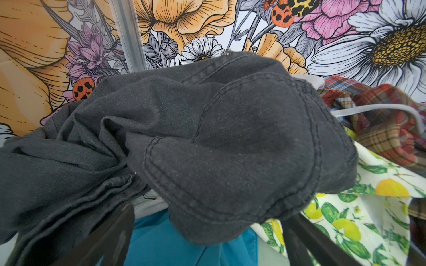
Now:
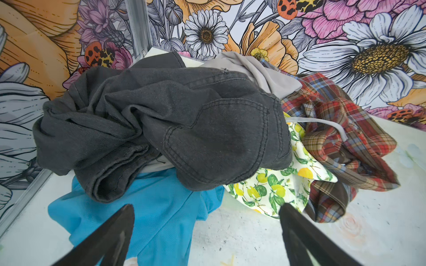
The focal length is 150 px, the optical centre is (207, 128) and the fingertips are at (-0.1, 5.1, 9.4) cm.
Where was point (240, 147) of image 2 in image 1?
[276, 141]
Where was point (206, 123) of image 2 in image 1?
[210, 125]
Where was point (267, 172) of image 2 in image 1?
[318, 201]
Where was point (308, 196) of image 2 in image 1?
[408, 233]
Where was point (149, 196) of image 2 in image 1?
out of view
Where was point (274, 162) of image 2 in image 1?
[339, 172]
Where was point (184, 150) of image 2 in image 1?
[173, 162]
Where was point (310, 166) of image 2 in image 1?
[394, 175]
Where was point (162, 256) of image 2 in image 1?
out of view
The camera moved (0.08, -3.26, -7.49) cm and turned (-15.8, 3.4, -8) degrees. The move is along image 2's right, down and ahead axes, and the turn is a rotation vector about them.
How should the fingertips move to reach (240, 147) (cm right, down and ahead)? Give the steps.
Match in image 1: (276, 141)
Lens distortion: small
Without the rotation = (276, 141) rotated by (15.8, -3.4, 8) degrees = (266, 108)
Parallax in y = 108 - 147 = -39 px
Pixels from centre = 108 - 128 = -20 px
Depth = (focal length × move down - pixels from centre × move ahead) / parallax = (150 × (-3.26) - (-20) × (-7.49)) / (-39) = (-489 - 149.8) / (-39) = -638.8 / (-39) = 16.4 cm
Right of the camera = (x - centre x) × depth / focal length = (240 - 207) × 16.4 / 150 = 3.6 cm
Down from the camera = (y - centre y) × depth / focal length = (147 - 128) × 16.4 / 150 = 2.1 cm
From the fingertips = (right, down, depth) - fingertips = (3.6, 2.1, 16.4) - (-0.1, 5.1, 9.4) = (3.7, -3.0, 7.0) cm
Between the fingers? no
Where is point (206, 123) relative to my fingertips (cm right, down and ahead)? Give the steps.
Match in image 1: (210, 125)
Lens distortion: small
Without the rotation = (210, 125) rotated by (15.8, -3.4, 8) degrees = (204, 82)
Parallax in y = 82 - 123 = -41 px
Pixels from centre = 82 - 128 = -46 px
Depth = (focal length × move down - pixels from centre × move ahead) / parallax = (150 × (-3.26) - (-46) × (-7.49)) / (-41) = (-489 - 344.54) / (-41) = -833.54 / (-41) = 20.3 cm
Right of the camera = (x - centre x) × depth / focal length = (206 - 207) × 20.3 / 150 = -0.1 cm
Down from the camera = (y - centre y) × depth / focal length = (123 - 128) × 20.3 / 150 = -0.7 cm
From the fingertips = (right, down, depth) - fingertips = (-0.1, -0.7, 20.3) - (-0.1, 5.1, 9.4) = (0.0, -5.8, 10.9) cm
Between the fingers? no
